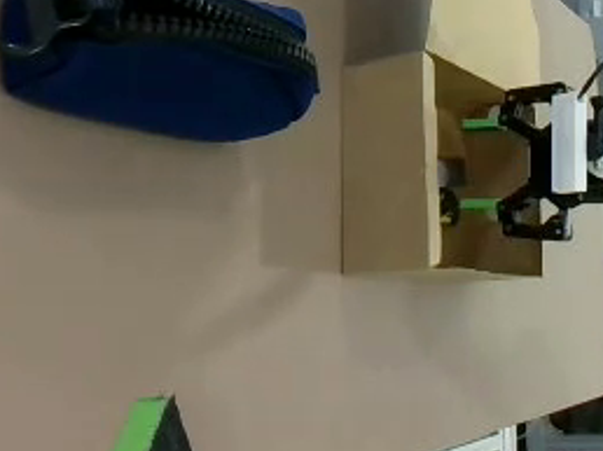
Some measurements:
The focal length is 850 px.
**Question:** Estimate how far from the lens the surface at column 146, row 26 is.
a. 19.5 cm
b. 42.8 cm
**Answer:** b

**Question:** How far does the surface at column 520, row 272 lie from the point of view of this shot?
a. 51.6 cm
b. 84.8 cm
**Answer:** b

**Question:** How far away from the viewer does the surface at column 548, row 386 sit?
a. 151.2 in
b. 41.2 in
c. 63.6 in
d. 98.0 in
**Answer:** b

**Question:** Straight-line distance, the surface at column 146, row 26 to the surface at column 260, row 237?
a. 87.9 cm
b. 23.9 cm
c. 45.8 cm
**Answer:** b

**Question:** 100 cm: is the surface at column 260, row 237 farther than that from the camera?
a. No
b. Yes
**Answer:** a

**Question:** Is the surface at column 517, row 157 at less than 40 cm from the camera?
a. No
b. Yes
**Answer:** a

